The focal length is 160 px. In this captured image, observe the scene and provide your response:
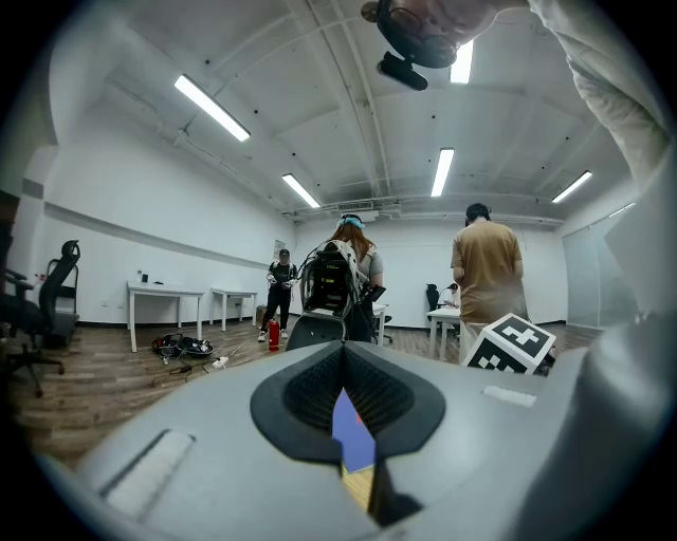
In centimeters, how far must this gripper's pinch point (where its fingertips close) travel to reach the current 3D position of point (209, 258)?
795.1

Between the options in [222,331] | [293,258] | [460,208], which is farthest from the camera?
[293,258]

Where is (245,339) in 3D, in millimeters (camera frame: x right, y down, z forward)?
(-3469, 2388, 4935)

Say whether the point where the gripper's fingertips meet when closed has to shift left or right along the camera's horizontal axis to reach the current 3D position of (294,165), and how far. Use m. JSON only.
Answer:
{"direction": "left", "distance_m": 2.125}

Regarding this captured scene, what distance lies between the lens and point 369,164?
5.809 meters

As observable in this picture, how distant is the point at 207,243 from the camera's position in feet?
18.064

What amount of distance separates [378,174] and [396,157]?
1.179 m

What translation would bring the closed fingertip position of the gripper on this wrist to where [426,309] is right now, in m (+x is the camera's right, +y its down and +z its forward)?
(4.370, 1.888, 7.741)

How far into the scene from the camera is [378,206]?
8255mm

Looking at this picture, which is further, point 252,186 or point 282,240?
point 282,240

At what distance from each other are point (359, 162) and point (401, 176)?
213.0 cm

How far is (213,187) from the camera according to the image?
17.639ft

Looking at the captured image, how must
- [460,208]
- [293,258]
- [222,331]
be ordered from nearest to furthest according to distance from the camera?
[222,331] < [460,208] < [293,258]

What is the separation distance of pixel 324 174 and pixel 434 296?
7844mm

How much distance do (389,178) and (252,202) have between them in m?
6.958

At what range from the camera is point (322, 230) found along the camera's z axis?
387.75 inches

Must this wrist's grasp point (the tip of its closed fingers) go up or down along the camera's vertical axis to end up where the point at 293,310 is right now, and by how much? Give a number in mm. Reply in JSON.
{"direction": "down", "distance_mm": 2232}

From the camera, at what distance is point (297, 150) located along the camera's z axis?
17.228 ft

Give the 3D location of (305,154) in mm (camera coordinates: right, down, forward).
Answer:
(-1548, -4713, 5481)

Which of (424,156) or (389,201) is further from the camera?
(389,201)

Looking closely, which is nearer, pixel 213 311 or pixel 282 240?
pixel 213 311

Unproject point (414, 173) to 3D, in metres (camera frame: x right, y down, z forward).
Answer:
(3.156, -4.461, 6.240)

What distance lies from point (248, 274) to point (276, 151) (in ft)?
18.881

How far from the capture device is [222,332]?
506.8 centimetres

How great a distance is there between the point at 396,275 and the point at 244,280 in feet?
25.570

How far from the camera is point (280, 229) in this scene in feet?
30.485

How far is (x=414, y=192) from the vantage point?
7440 millimetres
